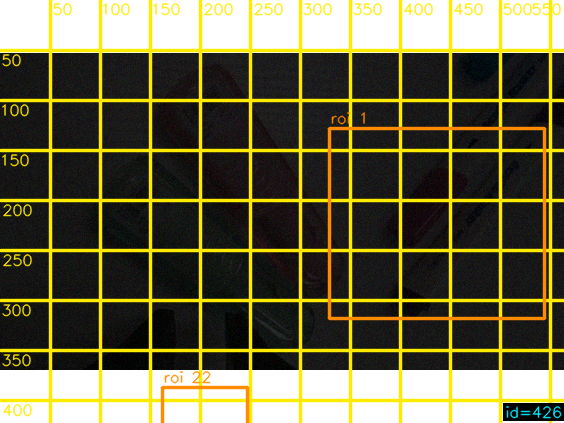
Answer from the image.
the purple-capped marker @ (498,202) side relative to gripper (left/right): Right.
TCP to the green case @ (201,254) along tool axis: 1.8 cm.
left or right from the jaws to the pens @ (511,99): Right.
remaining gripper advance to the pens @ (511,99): 7.7 cm.
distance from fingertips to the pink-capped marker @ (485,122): 13.1 cm.
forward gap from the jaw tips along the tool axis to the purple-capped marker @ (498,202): 4.9 cm.
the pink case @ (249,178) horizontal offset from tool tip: Right: 1.7 cm.
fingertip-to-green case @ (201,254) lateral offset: Right: 0.1 cm.
